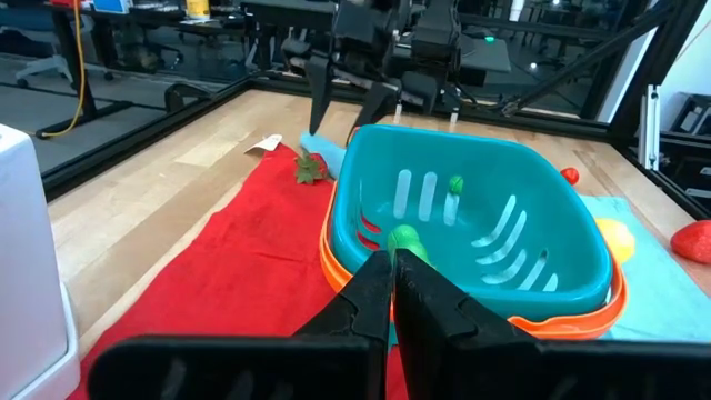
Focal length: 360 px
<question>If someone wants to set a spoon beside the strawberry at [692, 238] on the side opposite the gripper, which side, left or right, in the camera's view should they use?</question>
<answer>right</answer>
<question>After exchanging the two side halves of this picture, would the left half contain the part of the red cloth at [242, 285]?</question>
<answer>no</answer>
